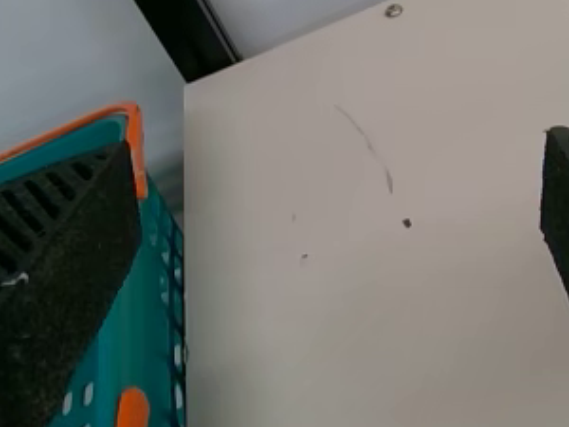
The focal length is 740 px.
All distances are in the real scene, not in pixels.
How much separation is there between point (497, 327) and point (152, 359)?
0.505 ft

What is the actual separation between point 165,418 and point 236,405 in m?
0.037

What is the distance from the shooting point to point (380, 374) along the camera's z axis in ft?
1.120

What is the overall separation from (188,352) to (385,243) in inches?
4.51

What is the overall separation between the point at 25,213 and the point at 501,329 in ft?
0.849

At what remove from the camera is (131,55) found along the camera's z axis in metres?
0.597

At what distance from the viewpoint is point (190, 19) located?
0.543m

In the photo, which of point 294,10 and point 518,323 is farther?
point 294,10

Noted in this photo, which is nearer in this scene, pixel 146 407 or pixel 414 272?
pixel 146 407

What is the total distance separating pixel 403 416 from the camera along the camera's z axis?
1.065 ft

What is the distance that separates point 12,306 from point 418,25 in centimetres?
43.7

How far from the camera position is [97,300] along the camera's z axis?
12.3 centimetres

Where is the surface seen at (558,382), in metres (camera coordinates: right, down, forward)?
(0.114, 0.071, 0.303)

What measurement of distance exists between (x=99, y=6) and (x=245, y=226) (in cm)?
23.6

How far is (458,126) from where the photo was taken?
0.418 meters

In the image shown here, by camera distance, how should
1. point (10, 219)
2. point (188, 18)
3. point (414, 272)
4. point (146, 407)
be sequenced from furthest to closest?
1. point (188, 18)
2. point (414, 272)
3. point (146, 407)
4. point (10, 219)

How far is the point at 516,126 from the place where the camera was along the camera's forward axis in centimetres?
39.9

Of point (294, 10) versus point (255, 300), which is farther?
point (294, 10)

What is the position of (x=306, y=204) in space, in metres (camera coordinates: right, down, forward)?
(0.013, -0.006, 0.430)

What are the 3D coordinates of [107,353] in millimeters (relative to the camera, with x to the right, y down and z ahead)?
(-70, 56, 319)

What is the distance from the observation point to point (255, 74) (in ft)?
1.739

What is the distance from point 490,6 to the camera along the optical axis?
47.6 centimetres

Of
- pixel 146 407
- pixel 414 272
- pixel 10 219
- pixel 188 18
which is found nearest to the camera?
pixel 10 219
